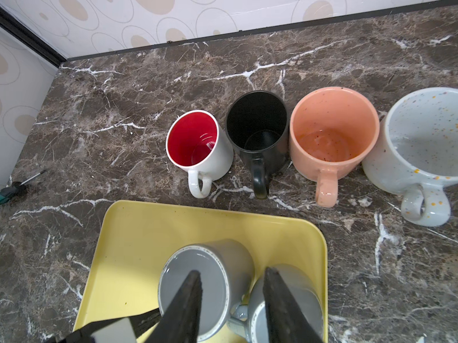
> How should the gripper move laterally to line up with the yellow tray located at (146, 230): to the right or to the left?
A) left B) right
A
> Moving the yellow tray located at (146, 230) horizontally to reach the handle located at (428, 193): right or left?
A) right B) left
A
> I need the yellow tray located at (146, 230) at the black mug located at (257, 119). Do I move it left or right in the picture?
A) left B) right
B
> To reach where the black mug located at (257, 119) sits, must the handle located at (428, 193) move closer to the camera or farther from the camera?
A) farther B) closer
A
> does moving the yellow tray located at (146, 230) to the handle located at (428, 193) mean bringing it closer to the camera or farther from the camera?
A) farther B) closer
B
